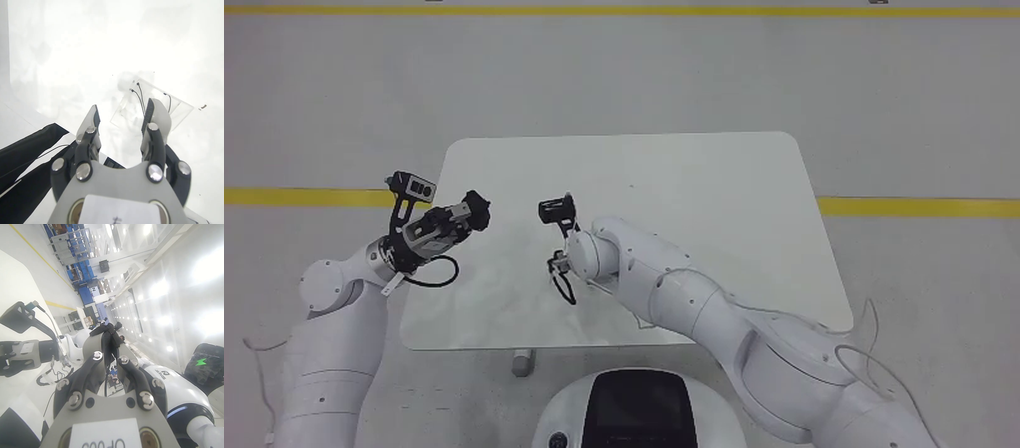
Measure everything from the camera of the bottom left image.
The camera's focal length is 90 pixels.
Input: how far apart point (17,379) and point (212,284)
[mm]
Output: About 4506 mm apart.
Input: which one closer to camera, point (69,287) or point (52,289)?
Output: Pretty sure it's point (52,289).
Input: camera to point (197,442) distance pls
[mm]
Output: Close to 318 mm.
